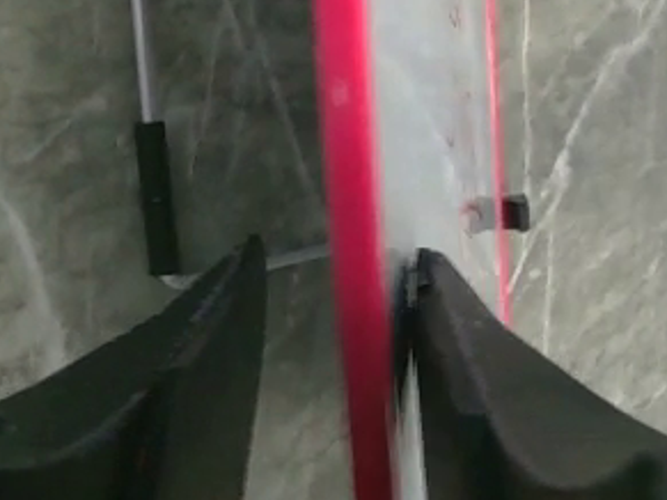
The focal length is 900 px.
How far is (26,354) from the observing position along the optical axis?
0.952 ft

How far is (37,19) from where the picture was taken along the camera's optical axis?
0.279 m

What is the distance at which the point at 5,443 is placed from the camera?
7.4 centimetres

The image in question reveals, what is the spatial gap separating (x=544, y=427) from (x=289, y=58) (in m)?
0.277

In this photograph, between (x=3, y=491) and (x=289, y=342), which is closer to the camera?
(x=3, y=491)

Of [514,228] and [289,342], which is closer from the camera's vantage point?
[289,342]

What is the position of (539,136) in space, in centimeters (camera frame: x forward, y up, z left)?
(43.4, 5.6, -10.1)

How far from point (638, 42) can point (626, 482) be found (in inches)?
18.94

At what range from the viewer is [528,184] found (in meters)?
0.432

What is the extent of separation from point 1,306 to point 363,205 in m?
0.196

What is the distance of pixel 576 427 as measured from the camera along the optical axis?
0.260 feet

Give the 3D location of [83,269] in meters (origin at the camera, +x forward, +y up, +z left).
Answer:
(0.298, -0.006, 0.081)

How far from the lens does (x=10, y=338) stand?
286 millimetres

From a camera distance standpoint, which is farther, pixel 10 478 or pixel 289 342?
pixel 289 342

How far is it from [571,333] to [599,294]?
1.17 inches

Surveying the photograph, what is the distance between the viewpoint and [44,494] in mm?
58

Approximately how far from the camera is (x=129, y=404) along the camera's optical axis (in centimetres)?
8.5

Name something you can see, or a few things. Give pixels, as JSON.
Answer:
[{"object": "wire stand", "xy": [138, 19]}]
